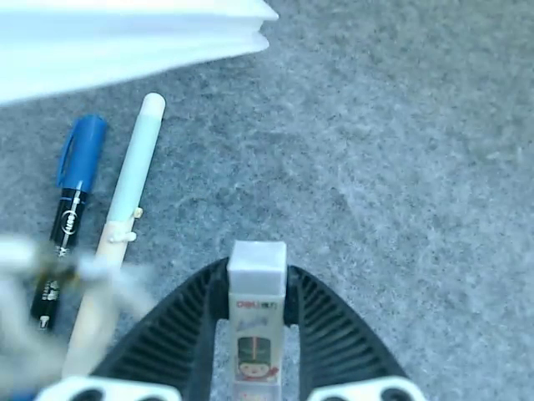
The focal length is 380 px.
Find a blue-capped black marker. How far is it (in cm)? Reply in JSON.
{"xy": [72, 196], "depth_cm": 18.0}
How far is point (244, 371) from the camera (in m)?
0.13
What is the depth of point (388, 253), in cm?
19.0
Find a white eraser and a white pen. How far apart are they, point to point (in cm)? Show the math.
White eraser: at (255, 333), depth: about 12.0 cm
White pen: at (125, 200), depth: about 18.2 cm
Difference across the image: about 7.8 cm
Depth difference = 18.2 - 12.0 = 6.2 cm
Total distance = sqrt(difference across the image^2 + depth difference^2) = sqrt(7.8^2 + 6.2^2) = 10.0 cm
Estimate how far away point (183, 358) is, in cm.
8.5
